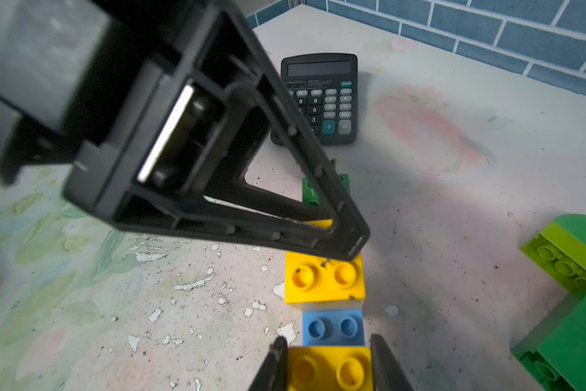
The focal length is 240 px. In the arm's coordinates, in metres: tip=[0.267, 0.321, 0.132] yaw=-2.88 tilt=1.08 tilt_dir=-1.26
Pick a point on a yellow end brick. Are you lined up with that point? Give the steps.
Yellow end brick: at (330, 382)
Spot straight below the gripper: (325, 346)
Offset right in the image ~ 0.003 m
Offset up in the image ~ -0.012 m
Image right, in the arm's axes = (cos(yaw), sin(yaw)) = (cos(-2.88), sin(-2.88)) = (-0.966, -0.259)
Image up, in the arm's axes = (-sin(yaw), cos(yaw)) = (0.259, -0.966)
Move = offset right * image right + offset up * image up = 0.003 * (-0.966, -0.259) + (-0.012) * (0.259, -0.966) = (-0.006, 0.011) m
New position = tip + move = (0.267, 0.321) + (-0.006, 0.011) = (0.261, 0.332) m
Distance to move = sqrt((-0.006)**2 + 0.011**2) = 0.013 m
Lined up (within 0.02 m)? 0.013 < 0.02, so yes
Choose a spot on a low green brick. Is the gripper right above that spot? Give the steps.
Low green brick: at (563, 256)
Spot straight below the gripper: (325, 346)
Offset right in the image ~ 0.195 m
Offset up in the image ~ 0.075 m
Image right, in the arm's axes = (cos(yaw), sin(yaw)) = (cos(-2.88), sin(-2.88)) = (-0.966, -0.259)
Image up, in the arm's axes = (-sin(yaw), cos(yaw)) = (0.259, -0.966)
Move = offset right * image right + offset up * image up = 0.195 * (-0.966, -0.259) + 0.075 * (0.259, -0.966) = (-0.169, -0.123) m
New position = tip + move = (0.267, 0.321) + (-0.169, -0.123) = (0.098, 0.198) m
Distance to move = sqrt((-0.169)**2 + (-0.123)**2) = 0.209 m
Lined up (within 0.02 m)? 0.209 >= 0.02, so no
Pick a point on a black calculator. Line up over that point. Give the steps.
Black calculator: at (318, 76)
Spot straight below the gripper: (325, 346)
Offset right in the image ~ -0.019 m
Offset up in the image ~ 0.356 m
Image right, in the arm's axes = (cos(yaw), sin(yaw)) = (cos(-2.88), sin(-2.88)) = (-0.966, -0.259)
Image up, in the arm's axes = (-sin(yaw), cos(yaw)) = (0.259, -0.966)
Move = offset right * image right + offset up * image up = -0.019 * (-0.966, -0.259) + 0.356 * (0.259, -0.966) = (0.111, -0.339) m
New position = tip + move = (0.267, 0.321) + (0.111, -0.339) = (0.378, -0.018) m
Distance to move = sqrt(0.111**2 + (-0.339)**2) = 0.357 m
Already lined up (within 0.02 m)? 0.357 >= 0.02, so no
